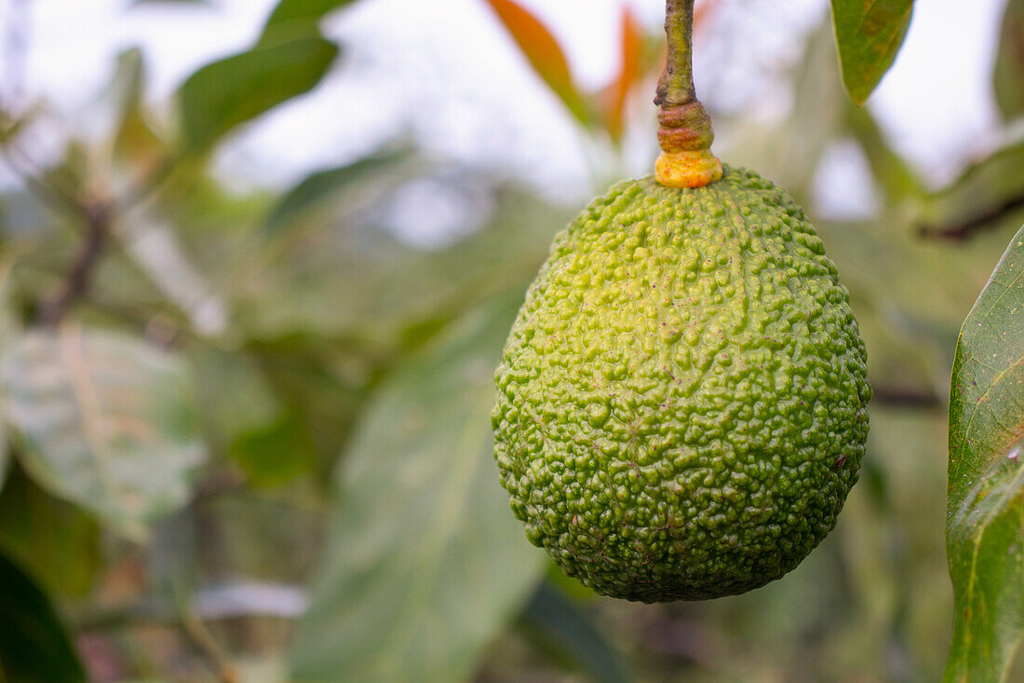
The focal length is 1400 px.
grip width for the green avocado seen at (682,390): 0.08m
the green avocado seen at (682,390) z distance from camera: 0.29m
